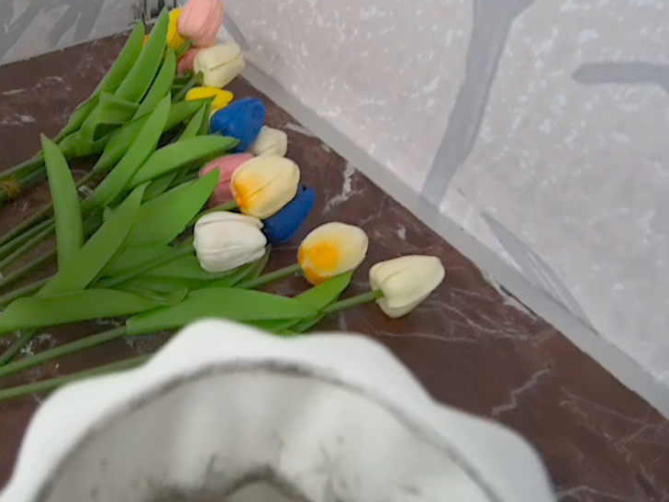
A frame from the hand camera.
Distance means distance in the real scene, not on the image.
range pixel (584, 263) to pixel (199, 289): 10.2 inches
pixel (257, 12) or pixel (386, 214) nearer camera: pixel (386, 214)
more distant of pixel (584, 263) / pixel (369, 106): pixel (369, 106)
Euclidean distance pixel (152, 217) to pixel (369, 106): 9.4 inches
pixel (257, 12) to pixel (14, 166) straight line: 11.4 inches
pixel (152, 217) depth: 14.8 inches
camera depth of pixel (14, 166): 16.2 inches
